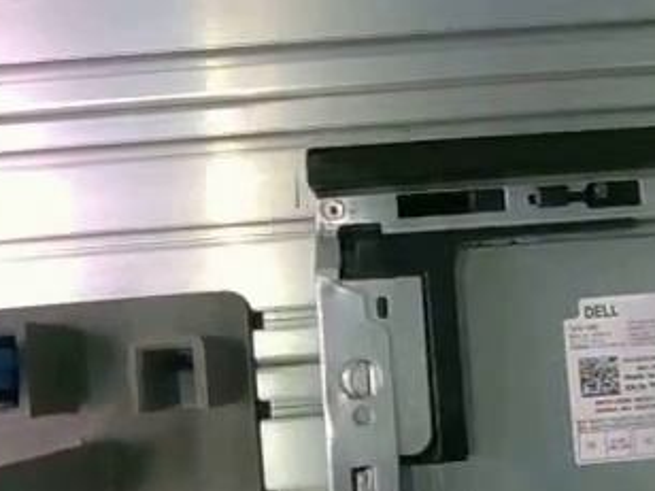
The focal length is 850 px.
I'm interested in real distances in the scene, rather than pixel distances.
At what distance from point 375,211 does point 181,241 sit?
0.641 ft

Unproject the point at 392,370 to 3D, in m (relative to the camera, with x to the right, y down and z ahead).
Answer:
(0.016, 0.030, 0.203)

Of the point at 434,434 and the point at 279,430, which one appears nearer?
the point at 434,434

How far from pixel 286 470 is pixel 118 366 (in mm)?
86

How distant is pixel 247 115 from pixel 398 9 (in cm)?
8.4

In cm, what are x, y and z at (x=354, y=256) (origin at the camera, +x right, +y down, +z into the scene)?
(0.7, 0.3, 21.0)

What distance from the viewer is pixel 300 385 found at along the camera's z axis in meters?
0.377

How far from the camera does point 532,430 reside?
20.9cm

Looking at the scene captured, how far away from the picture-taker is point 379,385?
202 millimetres

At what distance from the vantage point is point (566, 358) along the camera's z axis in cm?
21.0

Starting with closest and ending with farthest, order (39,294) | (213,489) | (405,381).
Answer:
(405,381) → (213,489) → (39,294)

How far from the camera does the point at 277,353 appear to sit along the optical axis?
380mm

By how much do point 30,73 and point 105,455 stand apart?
17.6 cm

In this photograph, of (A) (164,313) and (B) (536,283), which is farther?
(A) (164,313)

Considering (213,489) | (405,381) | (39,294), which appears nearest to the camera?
(405,381)

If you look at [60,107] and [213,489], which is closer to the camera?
[213,489]

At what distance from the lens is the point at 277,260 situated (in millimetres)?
385

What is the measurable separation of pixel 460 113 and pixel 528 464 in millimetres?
211

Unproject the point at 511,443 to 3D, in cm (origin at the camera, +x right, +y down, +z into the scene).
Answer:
(4.7, 5.1, 20.9)

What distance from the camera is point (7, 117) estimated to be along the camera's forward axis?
40.7 cm

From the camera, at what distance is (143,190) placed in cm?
39.6

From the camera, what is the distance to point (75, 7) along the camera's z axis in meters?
0.409

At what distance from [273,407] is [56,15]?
0.204m
